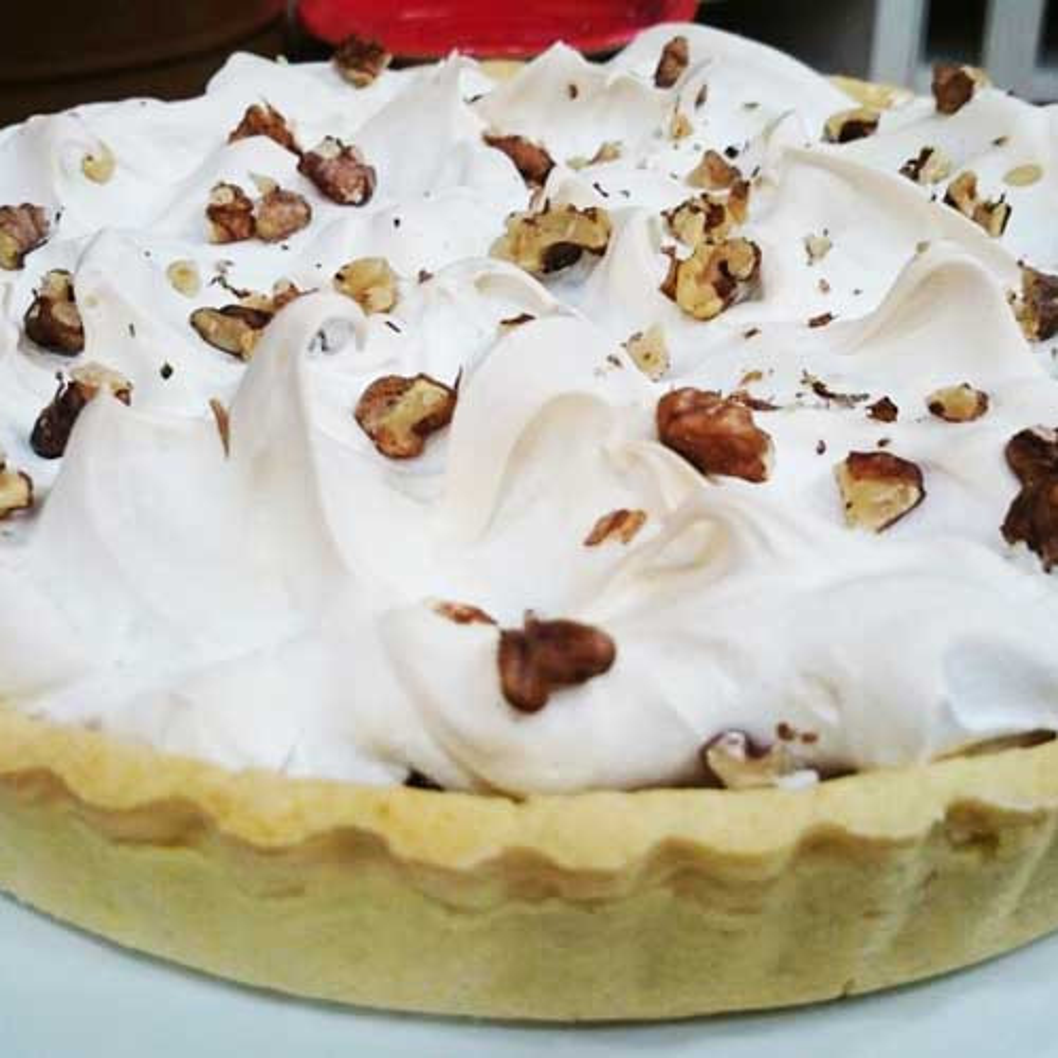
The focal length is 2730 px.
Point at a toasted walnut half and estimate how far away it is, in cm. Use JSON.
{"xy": [553, 238], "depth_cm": 58.6}
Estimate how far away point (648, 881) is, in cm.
44.4
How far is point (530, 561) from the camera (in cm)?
48.8
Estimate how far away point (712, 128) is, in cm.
66.6
